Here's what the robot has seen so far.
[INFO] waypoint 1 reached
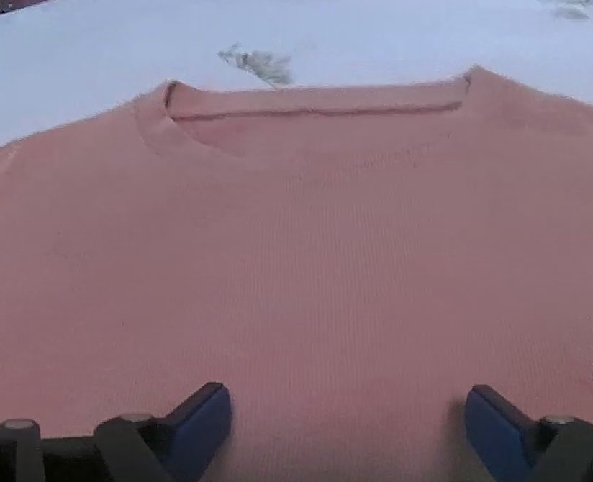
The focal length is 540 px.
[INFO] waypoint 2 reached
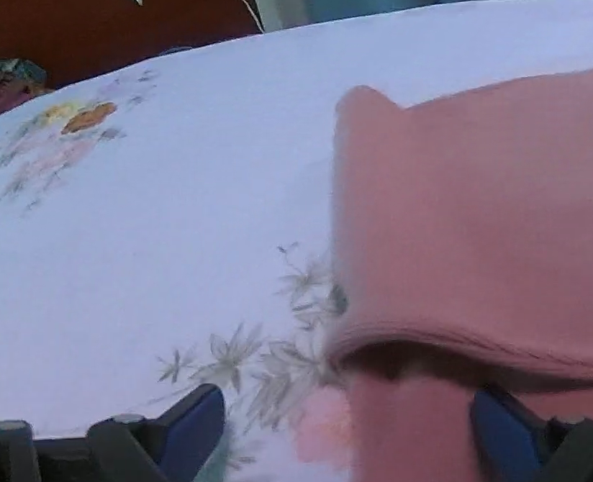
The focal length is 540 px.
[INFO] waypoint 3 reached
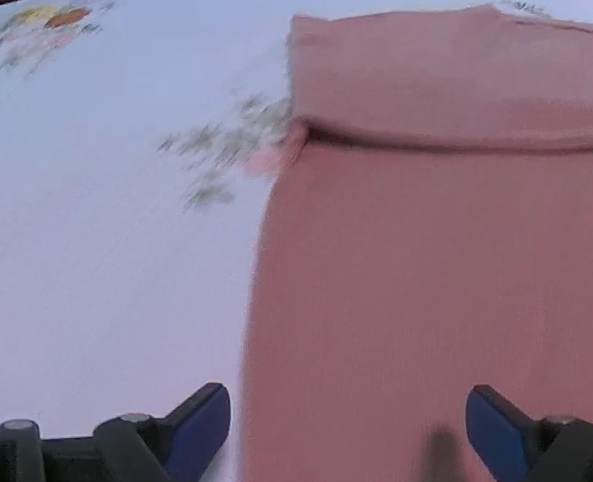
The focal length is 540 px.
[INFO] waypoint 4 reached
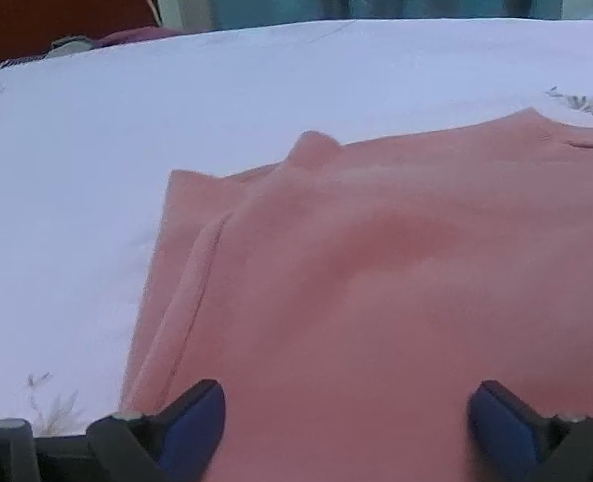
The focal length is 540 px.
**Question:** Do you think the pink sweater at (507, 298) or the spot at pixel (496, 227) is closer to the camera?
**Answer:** the pink sweater at (507, 298)

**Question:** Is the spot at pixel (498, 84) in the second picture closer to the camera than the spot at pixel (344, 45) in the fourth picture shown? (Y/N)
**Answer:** Y

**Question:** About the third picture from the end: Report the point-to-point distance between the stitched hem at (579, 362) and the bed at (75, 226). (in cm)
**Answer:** approximately 30.4 cm

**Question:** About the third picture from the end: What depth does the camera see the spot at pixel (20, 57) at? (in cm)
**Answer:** approximately 161.0 cm

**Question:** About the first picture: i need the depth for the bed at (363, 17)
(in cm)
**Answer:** approximately 33.5 cm

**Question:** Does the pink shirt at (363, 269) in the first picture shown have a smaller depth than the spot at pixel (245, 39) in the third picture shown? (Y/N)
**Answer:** Y

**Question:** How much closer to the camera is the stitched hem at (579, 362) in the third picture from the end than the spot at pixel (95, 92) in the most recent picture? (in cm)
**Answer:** 25.4 cm

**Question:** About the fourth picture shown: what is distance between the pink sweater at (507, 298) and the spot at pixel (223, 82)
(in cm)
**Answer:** approximately 27.1 cm

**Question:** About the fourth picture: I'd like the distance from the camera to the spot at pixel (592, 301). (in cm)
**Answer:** approximately 15.9 cm

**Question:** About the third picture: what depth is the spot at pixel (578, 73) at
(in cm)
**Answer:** approximately 37.1 cm

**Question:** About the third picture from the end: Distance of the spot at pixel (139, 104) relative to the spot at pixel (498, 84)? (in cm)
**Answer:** approximately 33.6 cm

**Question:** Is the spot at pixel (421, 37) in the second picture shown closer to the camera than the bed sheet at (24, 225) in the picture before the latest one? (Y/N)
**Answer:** N

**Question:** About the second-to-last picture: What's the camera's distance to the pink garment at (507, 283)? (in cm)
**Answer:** approximately 22.0 cm

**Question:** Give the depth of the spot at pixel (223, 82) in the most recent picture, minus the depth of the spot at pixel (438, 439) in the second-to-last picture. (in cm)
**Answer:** 19.8 cm

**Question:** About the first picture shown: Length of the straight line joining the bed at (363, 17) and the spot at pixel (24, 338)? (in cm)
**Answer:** approximately 28.1 cm

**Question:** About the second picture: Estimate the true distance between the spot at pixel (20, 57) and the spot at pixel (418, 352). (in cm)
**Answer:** approximately 189.3 cm

